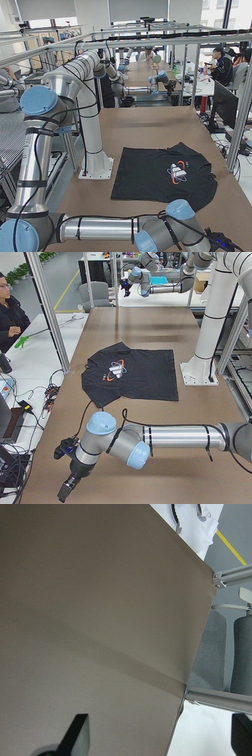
The depth of the spot at pixel 205,544 is 68.1 cm.
Relative to the camera, the spot at pixel 94,562 sits at a depth of 45.2 cm.
The spot at pixel 144,748 is at a depth of 46.9 cm.
From the lens, the spot at pixel 13,518 is about 38.4 cm away.
